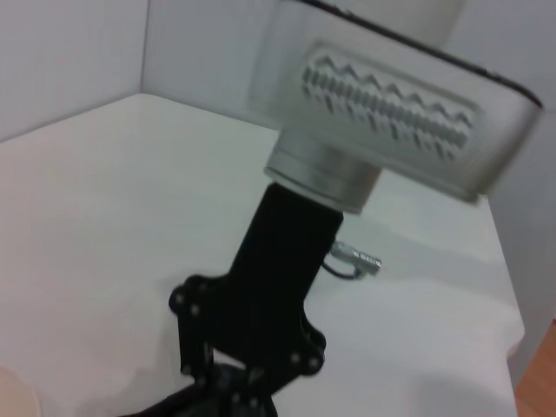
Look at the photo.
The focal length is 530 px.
- What is the distance between the camera and the surface at 25,158?
- That's 23.3 in.
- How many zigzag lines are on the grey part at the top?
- There is one zigzag line.
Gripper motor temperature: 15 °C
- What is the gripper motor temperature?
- 15 °C
- Need the farther of the spot located at 204,402 and the surface at 121,255 from the camera.
- The surface at 121,255 is more distant.
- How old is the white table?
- The photo can't show how old the table is.
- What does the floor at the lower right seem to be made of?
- It seems to be made of wood or a wood-look material.
- I'm trying to figure out if the surface at 64,182 or the surface at 124,362 is closer to the camera. Which?
- It's the surface at 124,362.
- Estimate the distance that separates the spot located at 204,402 and the surface at 203,172.
- Best guess: 16.0 in.
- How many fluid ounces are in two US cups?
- 16 fluid ounces
